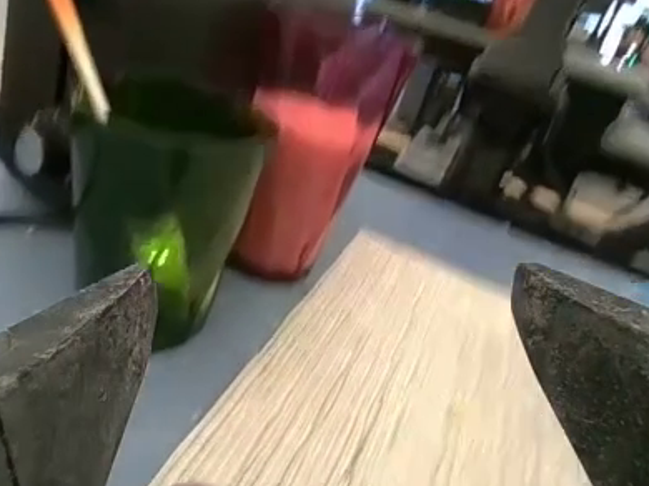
From the camera's view, which of the two is not the leftmost: the orange-handled spoon at (60, 12) or the green cup at (168, 205)?
Answer:
the green cup
Suppose a hand passes sideways just in front of the lens, blocking the orange-handled spoon at (60, 12) earlier than the green cup at (168, 205). From which side, right or left, did it enter?
Answer:
left
